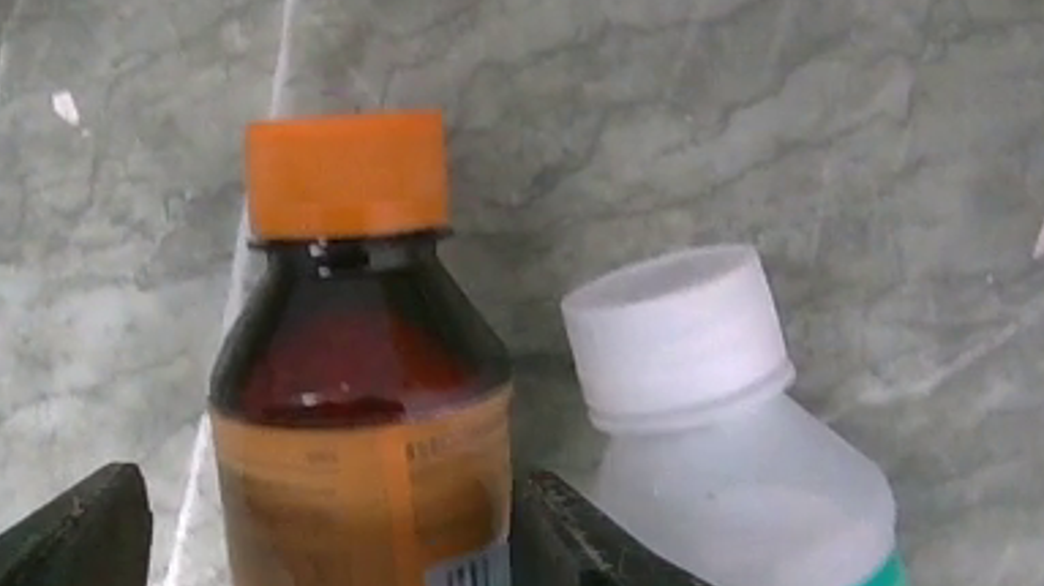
[request] open gripper how much for the orange cap (meters)?
[reply] 0.016
[request] depth from camera for the orange label
(Unit: meters)
[reply] 0.143
[request] how far is it the orange cap at (328, 178) to the orange label at (363, 532)
(Unit: meters)
[reply] 0.047
